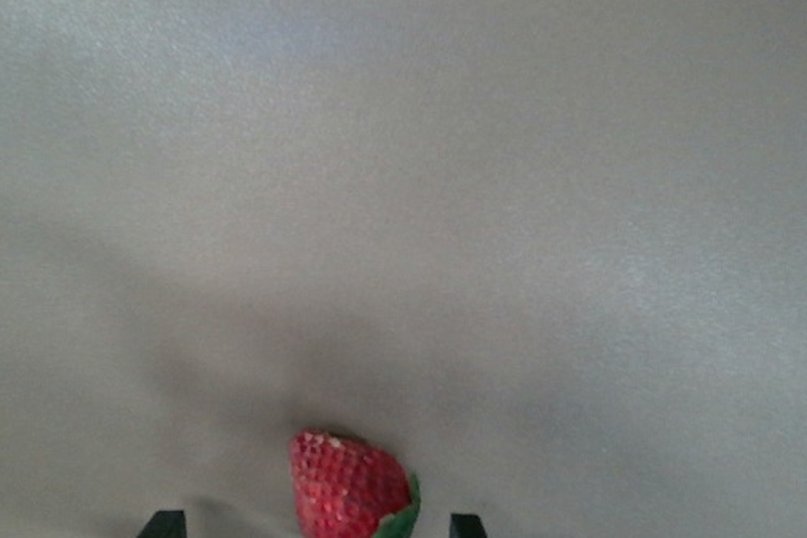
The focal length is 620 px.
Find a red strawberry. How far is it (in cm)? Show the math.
Position in the image: (356, 497)
Endpoints: (295, 503), (418, 503)
Size in pixels = 418 - 295 = 123 px
Real size: about 3.1 cm
Distance from the camera = focal length * real size / size in pixels = 620 * 3.1 / 123 = 15.6 cm
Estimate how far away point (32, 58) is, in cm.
14.2
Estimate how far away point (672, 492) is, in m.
0.175
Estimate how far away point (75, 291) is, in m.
0.153
